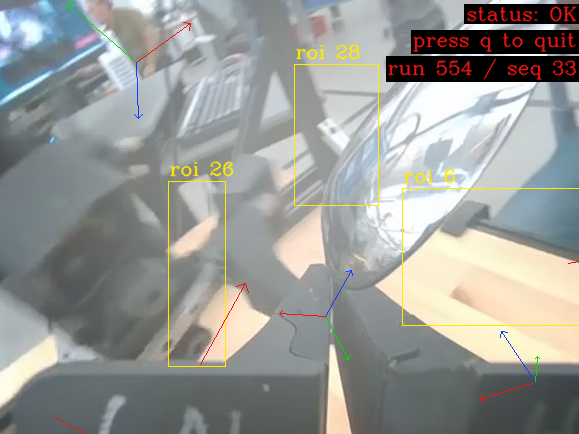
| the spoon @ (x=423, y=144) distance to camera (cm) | 8.4 |
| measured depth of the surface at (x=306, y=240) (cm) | 52.0 |
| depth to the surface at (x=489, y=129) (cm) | 7.3 |
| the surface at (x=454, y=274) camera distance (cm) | 38.7 |
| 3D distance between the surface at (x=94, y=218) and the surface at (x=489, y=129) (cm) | 13.9 |
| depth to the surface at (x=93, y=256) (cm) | 16.0 |
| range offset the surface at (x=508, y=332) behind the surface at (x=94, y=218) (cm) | 16.8 |
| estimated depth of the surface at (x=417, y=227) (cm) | 7.6 |
